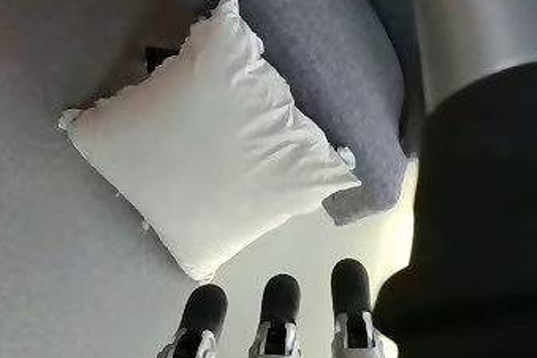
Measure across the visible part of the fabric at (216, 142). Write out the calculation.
Actual size ≈ 33.0 cm
Edge pixels: (129, 201), (291, 92)
Apparent size = √((291 − 129)² + (201 − 92)²) = 195 px
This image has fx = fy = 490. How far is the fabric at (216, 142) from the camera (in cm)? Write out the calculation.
Distance = focal length × actual size / apparent size = 490 × 33.0 / 195 = 82.9 cm
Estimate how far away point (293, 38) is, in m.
0.846
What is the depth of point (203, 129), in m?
0.769
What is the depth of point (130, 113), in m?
0.797
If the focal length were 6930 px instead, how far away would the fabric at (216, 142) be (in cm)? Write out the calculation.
Distance = focal length × actual size / apparent size = 6930 × 33.0 / 195 = 1172.8 cm
